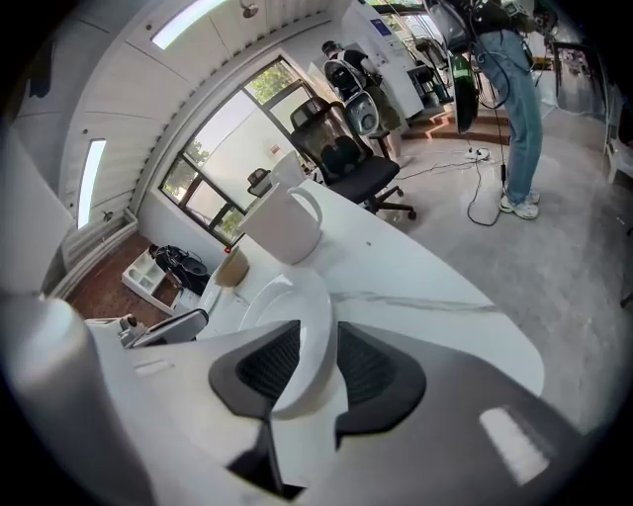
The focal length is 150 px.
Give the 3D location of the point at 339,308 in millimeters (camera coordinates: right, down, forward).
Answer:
(17, 52, 121)

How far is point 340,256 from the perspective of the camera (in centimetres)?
16.2

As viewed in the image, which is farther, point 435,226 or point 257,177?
point 257,177

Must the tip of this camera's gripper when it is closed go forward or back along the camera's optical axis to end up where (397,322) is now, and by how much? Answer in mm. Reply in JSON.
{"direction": "back", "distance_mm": 21}

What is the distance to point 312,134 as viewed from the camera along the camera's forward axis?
1054mm

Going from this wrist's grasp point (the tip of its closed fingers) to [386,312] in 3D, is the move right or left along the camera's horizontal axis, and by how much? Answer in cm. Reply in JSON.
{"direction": "right", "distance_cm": 5.4}

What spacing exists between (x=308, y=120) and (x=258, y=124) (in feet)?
6.356

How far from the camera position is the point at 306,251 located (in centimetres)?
20.1

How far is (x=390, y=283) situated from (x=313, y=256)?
0.366ft

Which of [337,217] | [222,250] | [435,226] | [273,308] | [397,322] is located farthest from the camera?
[222,250]

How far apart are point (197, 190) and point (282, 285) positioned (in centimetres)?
352.7

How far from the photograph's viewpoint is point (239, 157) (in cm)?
234.3

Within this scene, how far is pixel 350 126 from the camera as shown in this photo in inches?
38.89

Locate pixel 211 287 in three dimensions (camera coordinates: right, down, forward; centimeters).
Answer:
(-45.3, 16.6, 53.4)

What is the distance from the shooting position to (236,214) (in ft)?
9.399

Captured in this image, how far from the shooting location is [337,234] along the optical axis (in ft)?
0.631

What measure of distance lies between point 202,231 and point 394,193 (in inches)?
138.82

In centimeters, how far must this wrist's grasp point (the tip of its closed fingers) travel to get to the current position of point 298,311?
4.7

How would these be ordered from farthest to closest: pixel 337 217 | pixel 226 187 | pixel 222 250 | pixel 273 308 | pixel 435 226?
pixel 222 250, pixel 226 187, pixel 435 226, pixel 337 217, pixel 273 308

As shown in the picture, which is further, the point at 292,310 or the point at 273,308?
the point at 273,308

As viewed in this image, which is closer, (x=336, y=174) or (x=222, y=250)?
(x=336, y=174)

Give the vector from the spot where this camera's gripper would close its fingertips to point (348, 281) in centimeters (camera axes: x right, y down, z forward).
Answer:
(3.4, -2.2, 2.8)

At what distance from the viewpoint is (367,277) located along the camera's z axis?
0.124 meters

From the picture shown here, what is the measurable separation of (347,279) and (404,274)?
0.167ft

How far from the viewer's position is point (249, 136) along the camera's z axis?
2197 millimetres

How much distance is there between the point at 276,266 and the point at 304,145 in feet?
4.037

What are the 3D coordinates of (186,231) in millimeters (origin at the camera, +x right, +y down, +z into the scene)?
(-2766, -330, 2487)
